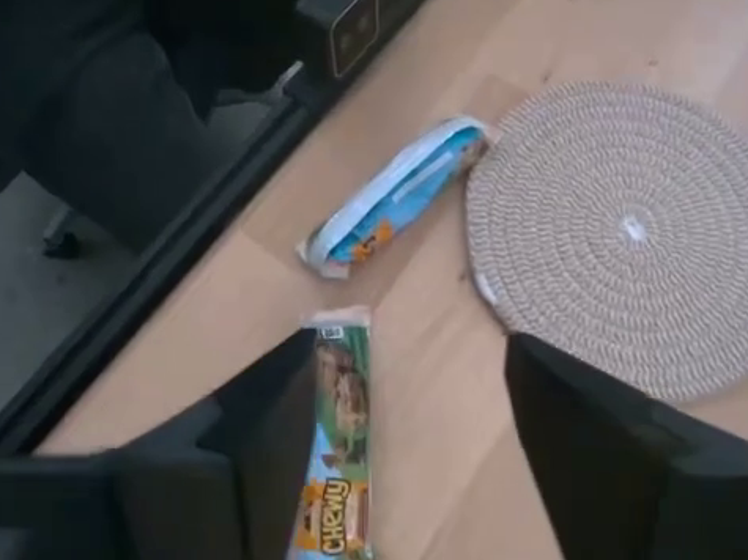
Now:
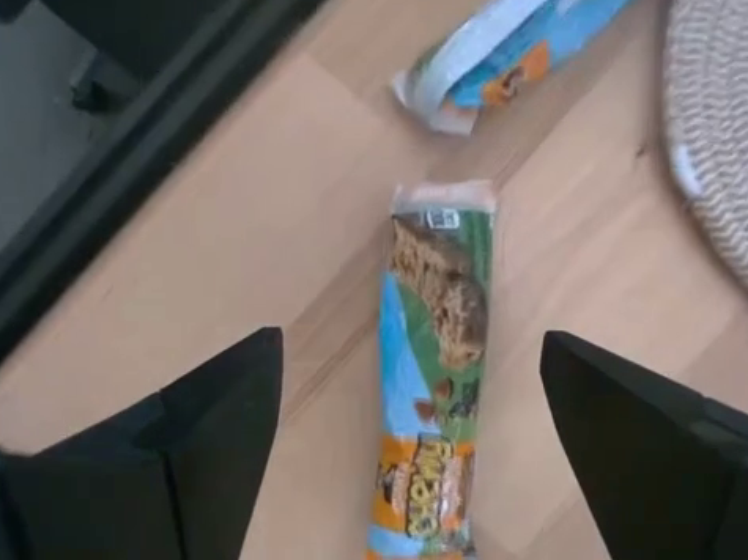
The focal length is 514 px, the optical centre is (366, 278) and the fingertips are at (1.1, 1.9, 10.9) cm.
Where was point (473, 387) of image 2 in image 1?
[362, 442]
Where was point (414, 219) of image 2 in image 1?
[314, 333]
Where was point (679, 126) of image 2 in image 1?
[478, 262]
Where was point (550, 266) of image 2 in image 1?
[409, 360]
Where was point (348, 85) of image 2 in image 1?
[270, 251]
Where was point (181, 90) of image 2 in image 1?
[159, 260]
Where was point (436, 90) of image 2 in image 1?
[323, 252]
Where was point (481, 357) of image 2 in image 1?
[365, 423]
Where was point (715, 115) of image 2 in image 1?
[499, 254]
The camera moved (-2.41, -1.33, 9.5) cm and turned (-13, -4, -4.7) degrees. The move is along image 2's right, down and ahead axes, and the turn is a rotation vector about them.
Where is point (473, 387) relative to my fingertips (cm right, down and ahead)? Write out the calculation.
In image 1: (362, 442)
Lens distortion: small
With the camera's turn undone = (362, 442) rotated by (13, 4, 4.7) degrees = (389, 321)
Shift in x = 389 - 473 = -84 px
Pixels from centre = 389 - 366 = 23 px
Depth = (focal length * move right - pixels from centre * move ahead) / shift = (514 * (-2.41) - 23 * 9.5) / (-84) = (-1238.74 - 218.5) / (-84) = -1457.24 / (-84) = 17.3 cm
Right of the camera = (x - centre x) * depth / focal length = (473 - 366) * 17.3 / 514 = 3.6 cm
Down from the camera = (y - centre y) * depth / focal length = (387 - 278) * 17.3 / 514 = 3.7 cm
Offset = (right, down, depth) - fingertips = (3.6, 3.7, 17.3) - (1.1, 1.9, 10.9) = (2.5, 1.8, 6.4) cm
Is that point where the fingertips would close? no
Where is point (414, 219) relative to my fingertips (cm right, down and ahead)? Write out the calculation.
In image 1: (314, 333)
Lens distortion: small
With the camera's turn undone = (314, 333) rotated by (13, 4, 4.7) degrees = (351, 213)
Shift in x = 351 - 414 = -63 px
Pixels from centre = 351 - 366 = -15 px
Depth = (focal length * move right - pixels from centre * move ahead) / shift = (514 * (-2.41) - (-15) * 9.5) / (-63) = (-1238.74 - (-142.5)) / (-63) = -1096.24 / (-63) = 17.4 cm
Right of the camera = (x - centre x) * depth / focal length = (414 - 366) * 17.4 / 514 = 1.6 cm
Down from the camera = (y - centre y) * depth / focal length = (219 - 278) * 17.4 / 514 = -2.0 cm
Offset = (right, down, depth) - fingertips = (1.6, -2.0, 17.4) - (1.1, 1.9, 10.9) = (0.5, -3.9, 6.5) cm
Is that point where the fingertips would close? no
